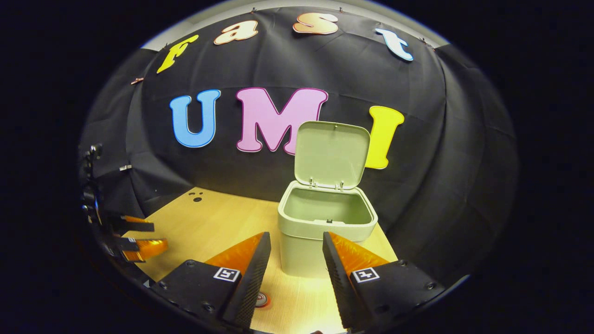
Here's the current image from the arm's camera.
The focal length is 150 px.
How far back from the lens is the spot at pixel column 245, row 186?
73.1 centimetres
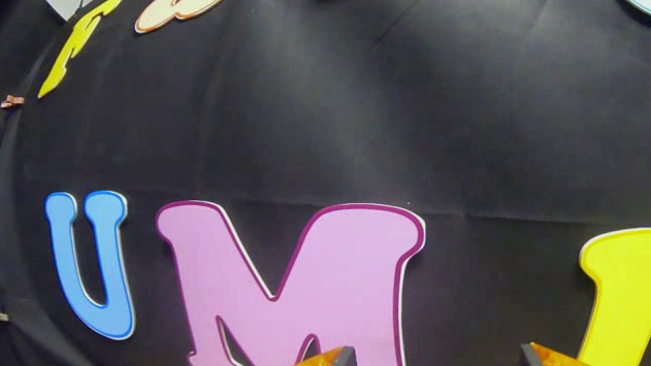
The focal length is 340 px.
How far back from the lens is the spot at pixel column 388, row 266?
31.2 centimetres
